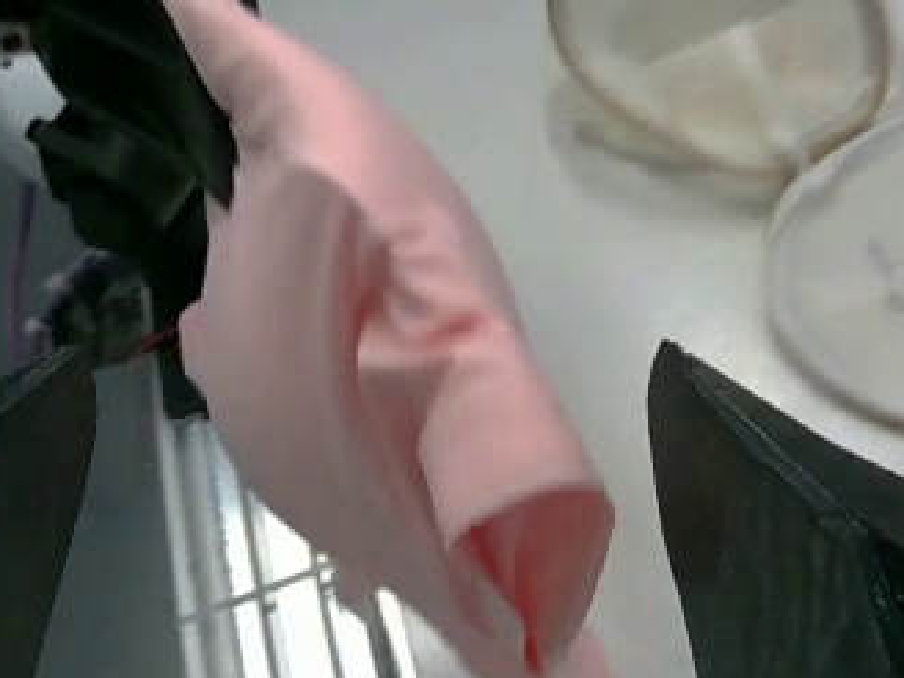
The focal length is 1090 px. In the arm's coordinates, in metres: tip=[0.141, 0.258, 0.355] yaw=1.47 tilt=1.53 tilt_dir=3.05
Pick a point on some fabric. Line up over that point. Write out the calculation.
Fabric: at (378, 401)
Spot straight below the gripper: (437, 479)
Offset right in the image: about -0.012 m
Offset up in the image: about 0.018 m
Image right, in the arm's axes = (cos(yaw), sin(yaw)) = (cos(1.47), sin(1.47)) = (0.101, 0.995)
Image up, in the arm's axes = (-sin(yaw), cos(yaw)) = (-0.995, 0.101)
Move = offset right * image right + offset up * image up = -0.012 * (0.101, 0.995) + 0.018 * (-0.995, 0.101) = (-0.019, -0.010) m
Target = tip + move = (0.141, 0.258) + (-0.019, -0.010) = (0.122, 0.248) m
Distance to move = sqrt((-0.019)^2 + (-0.010)^2) = 0.021 m
Lined up already (within 0.02 m)? 0.021 >= 0.02, so no
